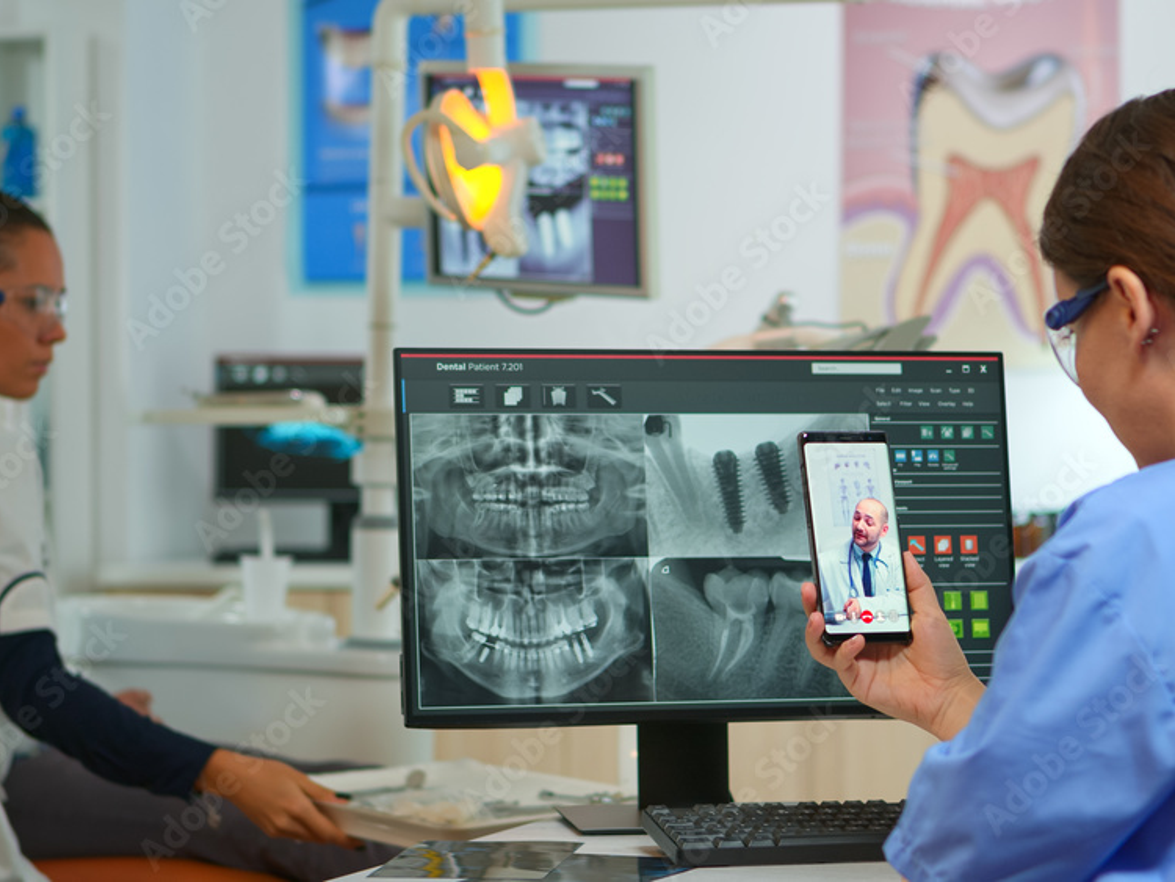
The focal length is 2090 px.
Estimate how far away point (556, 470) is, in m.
1.82
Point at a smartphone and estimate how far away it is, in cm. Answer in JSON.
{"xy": [854, 536], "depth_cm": 168.2}
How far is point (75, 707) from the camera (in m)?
2.01
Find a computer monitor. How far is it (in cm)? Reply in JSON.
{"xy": [668, 533], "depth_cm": 182.8}
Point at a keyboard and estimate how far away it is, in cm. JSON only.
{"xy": [773, 831], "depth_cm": 170.8}
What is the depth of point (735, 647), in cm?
181.7
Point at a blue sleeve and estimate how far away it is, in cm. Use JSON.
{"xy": [86, 718], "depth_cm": 201.0}
